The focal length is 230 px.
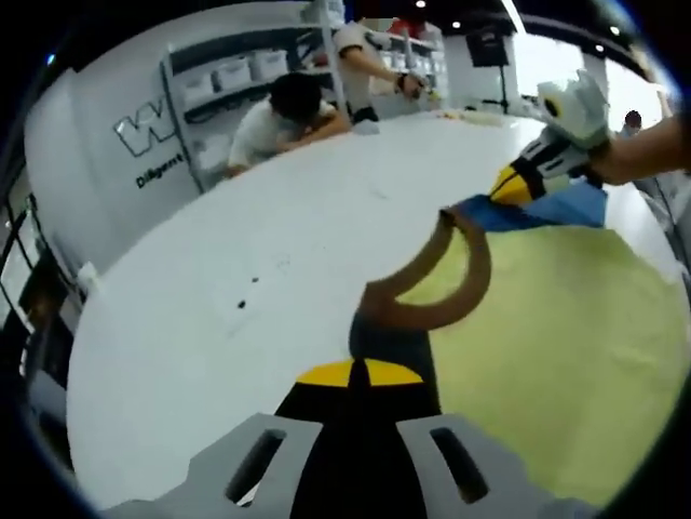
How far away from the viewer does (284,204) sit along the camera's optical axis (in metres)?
0.380

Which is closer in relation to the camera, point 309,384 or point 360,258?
point 309,384

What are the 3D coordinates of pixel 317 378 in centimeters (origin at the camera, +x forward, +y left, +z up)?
(9.2, 1.5, -5.2)

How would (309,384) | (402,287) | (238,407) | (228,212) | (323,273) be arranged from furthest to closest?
(228,212), (323,273), (402,287), (238,407), (309,384)

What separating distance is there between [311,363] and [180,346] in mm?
145

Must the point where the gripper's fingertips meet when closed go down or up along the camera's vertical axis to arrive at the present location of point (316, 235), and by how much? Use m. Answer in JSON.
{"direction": "up", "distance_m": 0.085}

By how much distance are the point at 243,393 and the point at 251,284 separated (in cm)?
12.4

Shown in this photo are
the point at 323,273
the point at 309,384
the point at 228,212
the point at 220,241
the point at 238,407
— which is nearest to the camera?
the point at 309,384

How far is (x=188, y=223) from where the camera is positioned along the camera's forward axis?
372 millimetres

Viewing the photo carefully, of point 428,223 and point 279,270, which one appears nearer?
point 279,270

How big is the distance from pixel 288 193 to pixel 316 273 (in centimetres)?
23.6

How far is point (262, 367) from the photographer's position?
0.169 m

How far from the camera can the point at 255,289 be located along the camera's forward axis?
23.6 centimetres

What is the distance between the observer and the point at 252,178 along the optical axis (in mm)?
509

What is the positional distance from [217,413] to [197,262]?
0.221 meters

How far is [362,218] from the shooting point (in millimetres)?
331

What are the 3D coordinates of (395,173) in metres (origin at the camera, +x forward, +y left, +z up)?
(0.468, -0.096, 0.189)

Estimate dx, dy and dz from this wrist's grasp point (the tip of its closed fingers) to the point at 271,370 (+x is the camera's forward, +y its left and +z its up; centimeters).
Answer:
(4.3, 6.4, -4.0)

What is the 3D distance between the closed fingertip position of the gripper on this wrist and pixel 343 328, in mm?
74

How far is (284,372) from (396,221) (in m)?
0.247

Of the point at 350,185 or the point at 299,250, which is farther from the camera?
the point at 350,185

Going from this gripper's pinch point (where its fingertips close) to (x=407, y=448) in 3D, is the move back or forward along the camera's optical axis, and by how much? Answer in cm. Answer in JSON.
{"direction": "back", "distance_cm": 7.5}

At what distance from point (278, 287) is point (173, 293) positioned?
0.509ft

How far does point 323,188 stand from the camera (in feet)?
1.382

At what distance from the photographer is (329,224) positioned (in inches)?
12.75

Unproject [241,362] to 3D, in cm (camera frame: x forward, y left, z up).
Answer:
(17.1, 9.7, -9.0)

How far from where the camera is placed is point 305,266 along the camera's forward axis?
0.856 feet
